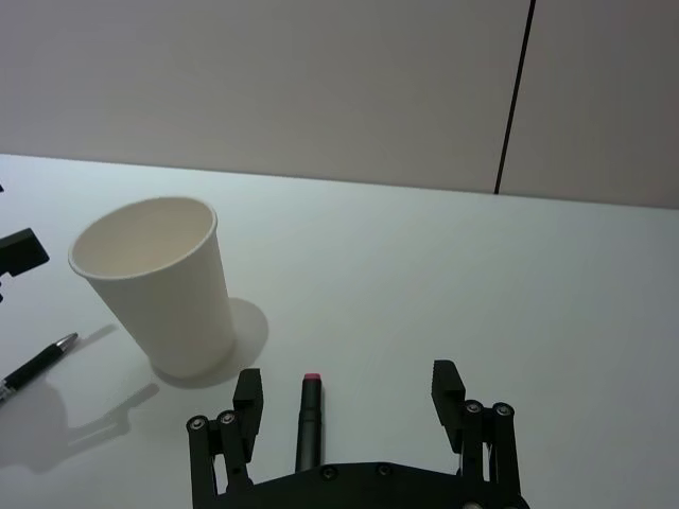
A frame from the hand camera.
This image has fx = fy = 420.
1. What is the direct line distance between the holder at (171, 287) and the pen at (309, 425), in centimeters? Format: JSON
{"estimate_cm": 12.0}
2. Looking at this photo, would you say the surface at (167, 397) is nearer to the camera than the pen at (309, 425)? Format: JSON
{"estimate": false}
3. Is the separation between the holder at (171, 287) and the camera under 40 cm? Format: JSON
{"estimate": true}
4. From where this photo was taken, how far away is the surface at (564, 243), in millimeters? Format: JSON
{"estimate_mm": 400}
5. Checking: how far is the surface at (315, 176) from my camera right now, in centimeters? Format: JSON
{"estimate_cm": 52.3}
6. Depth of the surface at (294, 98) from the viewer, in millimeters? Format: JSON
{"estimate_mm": 463}
